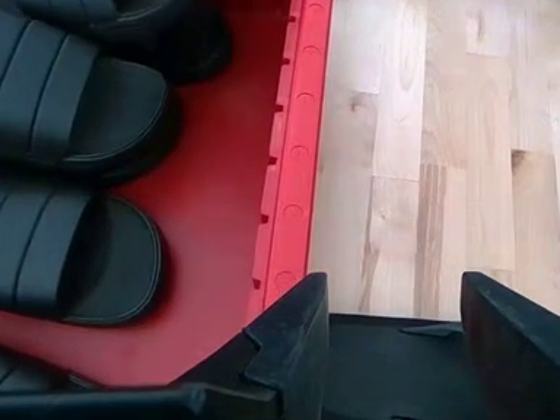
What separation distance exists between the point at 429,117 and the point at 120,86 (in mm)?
299

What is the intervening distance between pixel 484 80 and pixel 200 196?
1.101ft

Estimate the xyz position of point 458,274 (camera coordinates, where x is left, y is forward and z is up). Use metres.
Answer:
(-0.165, 0.416, -0.060)

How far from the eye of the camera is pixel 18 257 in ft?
1.203

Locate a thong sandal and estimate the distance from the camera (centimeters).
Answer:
[393,378], 36.2 centimeters

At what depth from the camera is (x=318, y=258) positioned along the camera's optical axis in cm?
42.9

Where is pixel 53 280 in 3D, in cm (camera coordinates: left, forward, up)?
(16.0, 36.5, -5.1)

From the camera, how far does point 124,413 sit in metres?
0.038

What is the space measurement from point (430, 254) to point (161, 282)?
0.236 metres

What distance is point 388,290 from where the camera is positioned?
0.414 meters

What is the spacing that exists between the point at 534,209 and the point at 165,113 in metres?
0.359

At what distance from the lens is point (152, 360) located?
1.296 feet

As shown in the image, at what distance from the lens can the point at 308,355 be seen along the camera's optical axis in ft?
0.251

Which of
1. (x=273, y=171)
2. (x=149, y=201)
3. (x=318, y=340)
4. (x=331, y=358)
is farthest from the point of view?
(x=149, y=201)

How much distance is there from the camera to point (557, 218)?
0.434m

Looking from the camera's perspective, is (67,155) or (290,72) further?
(67,155)

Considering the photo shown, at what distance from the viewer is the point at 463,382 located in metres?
0.357

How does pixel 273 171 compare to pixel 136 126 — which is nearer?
pixel 273 171
